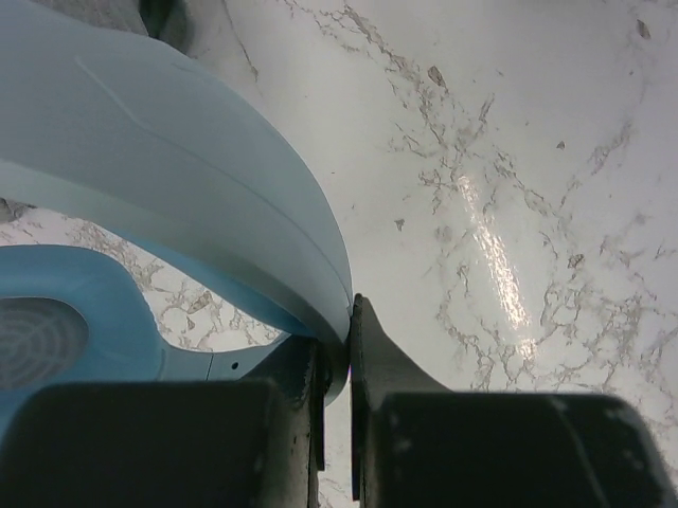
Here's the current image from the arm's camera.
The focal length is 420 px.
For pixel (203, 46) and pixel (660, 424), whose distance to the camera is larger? pixel (660, 424)
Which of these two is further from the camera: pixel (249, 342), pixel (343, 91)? pixel (249, 342)
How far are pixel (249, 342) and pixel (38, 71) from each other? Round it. 29 cm
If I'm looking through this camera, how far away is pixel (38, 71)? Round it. 6 cm
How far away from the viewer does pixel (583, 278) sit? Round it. 30 cm
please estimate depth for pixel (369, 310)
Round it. 13 cm
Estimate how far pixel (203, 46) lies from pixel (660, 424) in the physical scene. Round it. 44 cm
